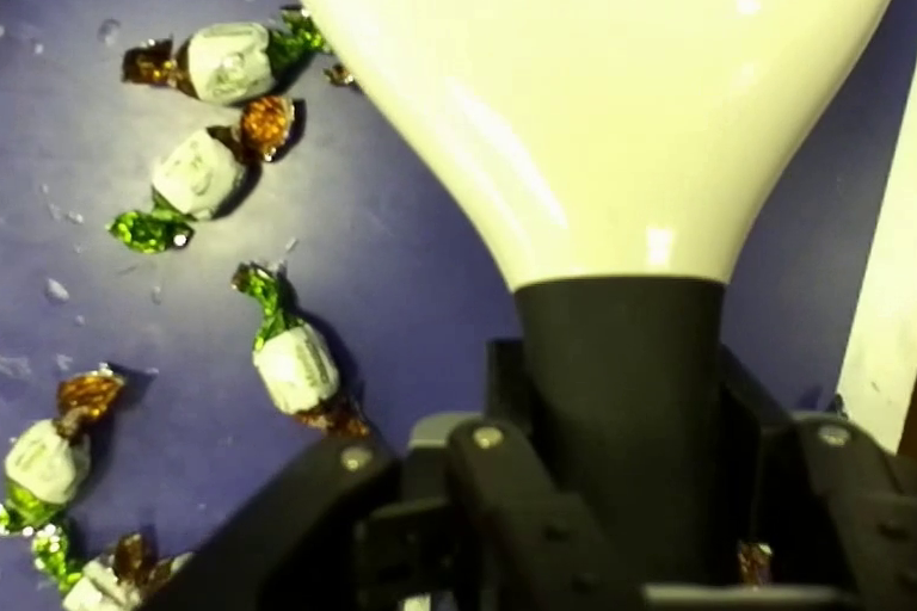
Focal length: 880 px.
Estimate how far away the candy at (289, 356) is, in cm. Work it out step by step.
Real size ≈ 2.0 cm
Opposite edges: (259, 372), (324, 339)
Size in pixels = √((324 − 259)² + (372 − 339)²) = 73 px
Distance = focal length × real size ÷ size in pixels = 880 × 2.0 ÷ 73 = 24.1 cm
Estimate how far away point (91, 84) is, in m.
0.26
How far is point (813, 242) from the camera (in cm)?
24.7
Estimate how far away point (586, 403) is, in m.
0.14
